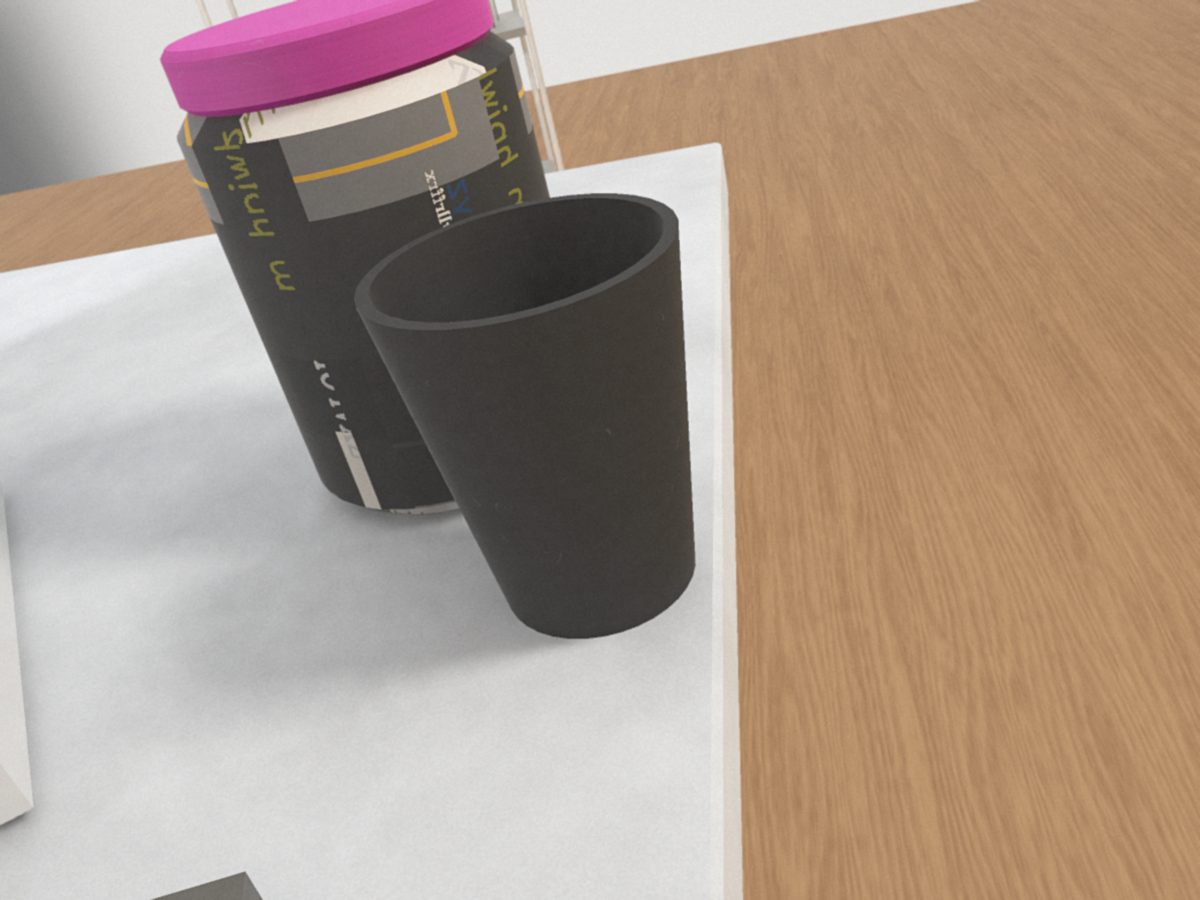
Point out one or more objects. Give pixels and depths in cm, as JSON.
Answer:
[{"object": "jar", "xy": [344, 186], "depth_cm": 23.1}]

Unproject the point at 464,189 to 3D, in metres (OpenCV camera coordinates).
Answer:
(-0.032, -0.062, 0.242)

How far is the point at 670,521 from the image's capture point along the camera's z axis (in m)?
0.219

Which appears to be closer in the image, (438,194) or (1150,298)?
(438,194)

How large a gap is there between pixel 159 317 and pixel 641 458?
360 millimetres

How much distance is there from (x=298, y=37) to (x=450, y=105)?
3.5 centimetres

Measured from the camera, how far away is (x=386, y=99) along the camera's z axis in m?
0.227

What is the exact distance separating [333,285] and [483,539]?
0.074 m

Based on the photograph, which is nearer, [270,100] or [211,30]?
[270,100]

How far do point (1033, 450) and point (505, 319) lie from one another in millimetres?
1483

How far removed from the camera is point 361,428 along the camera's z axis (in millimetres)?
266

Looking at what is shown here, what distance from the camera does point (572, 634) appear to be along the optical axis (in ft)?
0.745

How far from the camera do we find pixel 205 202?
9.98 inches

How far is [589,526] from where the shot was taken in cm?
20.7

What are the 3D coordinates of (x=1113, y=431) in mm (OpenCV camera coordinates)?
(759, -27, 1504)

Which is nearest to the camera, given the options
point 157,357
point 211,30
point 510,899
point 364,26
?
point 510,899

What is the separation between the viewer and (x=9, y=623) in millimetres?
270

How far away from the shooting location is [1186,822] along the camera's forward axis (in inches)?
37.95
